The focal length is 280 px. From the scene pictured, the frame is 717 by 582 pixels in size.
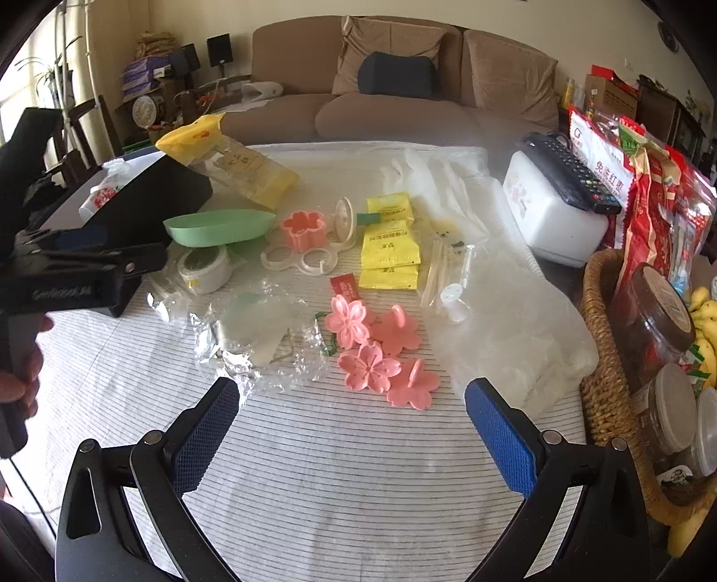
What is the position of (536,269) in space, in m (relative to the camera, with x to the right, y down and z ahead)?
(0.215, -0.031, 0.269)

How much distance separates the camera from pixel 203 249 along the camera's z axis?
27.6 centimetres

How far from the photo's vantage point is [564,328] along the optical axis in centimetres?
16.7

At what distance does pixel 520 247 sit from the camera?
11.66 inches

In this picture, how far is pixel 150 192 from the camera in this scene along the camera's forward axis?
26.7cm

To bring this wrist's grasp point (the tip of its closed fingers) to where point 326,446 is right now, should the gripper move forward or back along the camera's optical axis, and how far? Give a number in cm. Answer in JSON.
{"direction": "forward", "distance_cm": 4.6}

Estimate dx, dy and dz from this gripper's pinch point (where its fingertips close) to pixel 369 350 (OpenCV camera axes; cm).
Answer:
(1.0, 0.1, 6.0)

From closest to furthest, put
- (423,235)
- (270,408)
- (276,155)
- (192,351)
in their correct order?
(270,408) → (192,351) → (423,235) → (276,155)

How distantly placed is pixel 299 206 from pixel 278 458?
12.47 inches

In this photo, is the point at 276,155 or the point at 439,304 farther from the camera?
the point at 276,155

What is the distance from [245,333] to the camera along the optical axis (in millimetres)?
219

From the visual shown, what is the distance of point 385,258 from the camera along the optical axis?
268mm

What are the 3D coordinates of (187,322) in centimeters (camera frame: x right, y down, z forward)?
(-16.9, 2.7, 24.5)

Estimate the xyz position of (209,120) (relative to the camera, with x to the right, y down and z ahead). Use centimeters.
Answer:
(-22.0, -27.2, 31.9)

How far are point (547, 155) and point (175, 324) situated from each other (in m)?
0.49

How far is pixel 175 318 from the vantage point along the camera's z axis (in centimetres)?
22.6

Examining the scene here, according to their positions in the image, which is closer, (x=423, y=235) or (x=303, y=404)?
(x=303, y=404)

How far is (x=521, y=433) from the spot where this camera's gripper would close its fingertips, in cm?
8.2

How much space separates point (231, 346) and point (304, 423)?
0.283 ft

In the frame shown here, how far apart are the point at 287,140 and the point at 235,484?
3.547 feet

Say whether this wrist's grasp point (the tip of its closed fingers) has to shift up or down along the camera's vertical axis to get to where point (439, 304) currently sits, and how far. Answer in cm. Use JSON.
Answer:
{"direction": "up", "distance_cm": 3.0}

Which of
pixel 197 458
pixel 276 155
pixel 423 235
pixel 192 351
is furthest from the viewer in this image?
pixel 276 155

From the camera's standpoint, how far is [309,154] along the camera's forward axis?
48.5 centimetres

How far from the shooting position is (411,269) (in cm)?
25.9

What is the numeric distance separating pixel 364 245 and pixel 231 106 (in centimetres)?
127.1

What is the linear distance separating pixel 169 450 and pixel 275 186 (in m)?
0.35
